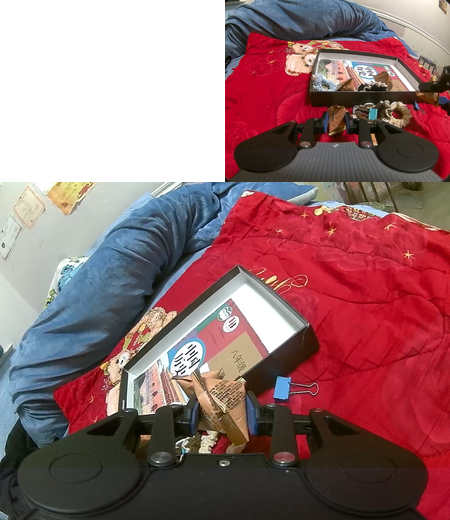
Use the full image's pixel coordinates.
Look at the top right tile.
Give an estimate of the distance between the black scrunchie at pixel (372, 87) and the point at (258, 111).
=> around 22.3 cm
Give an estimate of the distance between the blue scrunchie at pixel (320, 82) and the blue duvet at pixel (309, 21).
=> around 46.8 cm
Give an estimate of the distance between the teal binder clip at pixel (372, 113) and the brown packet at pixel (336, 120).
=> around 7.1 cm
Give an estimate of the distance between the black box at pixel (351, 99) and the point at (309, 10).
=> around 53.7 cm
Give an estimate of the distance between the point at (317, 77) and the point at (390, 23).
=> around 133.0 cm
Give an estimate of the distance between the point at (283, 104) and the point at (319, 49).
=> around 23.3 cm
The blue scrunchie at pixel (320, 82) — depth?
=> around 19.4 cm
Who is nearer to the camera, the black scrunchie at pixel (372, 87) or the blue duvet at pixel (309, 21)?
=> the black scrunchie
